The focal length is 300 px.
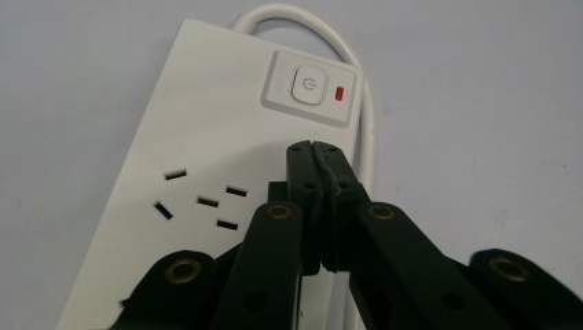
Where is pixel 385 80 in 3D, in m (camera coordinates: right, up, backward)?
(0.052, 0.047, -0.165)

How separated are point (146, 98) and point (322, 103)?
0.275 ft

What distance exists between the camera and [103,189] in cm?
12.7

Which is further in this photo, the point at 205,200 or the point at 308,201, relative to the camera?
the point at 205,200

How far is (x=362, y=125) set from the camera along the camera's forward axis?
0.149m

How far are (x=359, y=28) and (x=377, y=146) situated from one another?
0.239 ft

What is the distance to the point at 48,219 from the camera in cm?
12.1

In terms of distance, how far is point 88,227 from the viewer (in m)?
0.122

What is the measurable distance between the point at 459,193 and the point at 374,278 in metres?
0.110

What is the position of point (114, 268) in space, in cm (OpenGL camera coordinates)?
(-5.9, -3.4, -9.9)

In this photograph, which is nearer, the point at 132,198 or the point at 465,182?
the point at 132,198

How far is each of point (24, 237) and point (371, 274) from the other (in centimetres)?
13.4

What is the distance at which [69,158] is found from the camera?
12.9 cm

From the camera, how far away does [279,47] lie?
0.133 metres

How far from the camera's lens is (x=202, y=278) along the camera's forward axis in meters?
0.057

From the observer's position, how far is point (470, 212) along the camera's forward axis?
150 mm

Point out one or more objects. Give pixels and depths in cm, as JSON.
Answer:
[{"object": "white plastic power strip", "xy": [205, 158], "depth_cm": 11.4}, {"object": "small red indicator", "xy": [338, 94], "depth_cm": 12.9}]

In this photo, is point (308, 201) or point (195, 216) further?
point (195, 216)
